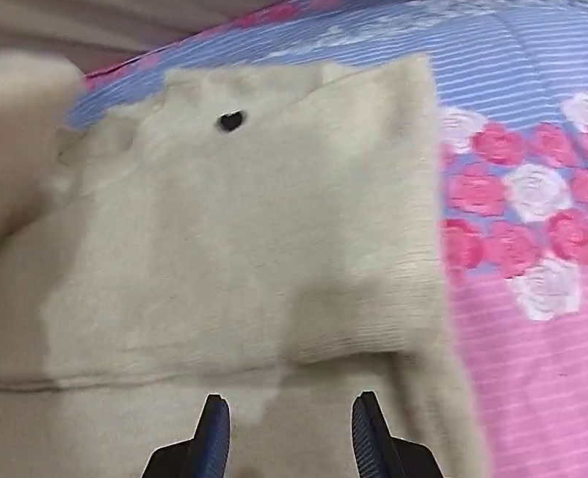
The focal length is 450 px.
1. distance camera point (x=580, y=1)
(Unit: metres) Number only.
0.272
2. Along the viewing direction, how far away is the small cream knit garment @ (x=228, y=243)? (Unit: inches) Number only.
8.6
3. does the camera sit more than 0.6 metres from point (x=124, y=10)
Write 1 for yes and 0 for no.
0
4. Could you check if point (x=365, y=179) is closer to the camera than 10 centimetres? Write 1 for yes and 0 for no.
0
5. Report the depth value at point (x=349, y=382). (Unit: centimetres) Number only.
18.0
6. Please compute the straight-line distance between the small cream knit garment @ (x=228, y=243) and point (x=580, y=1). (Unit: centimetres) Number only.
33.2
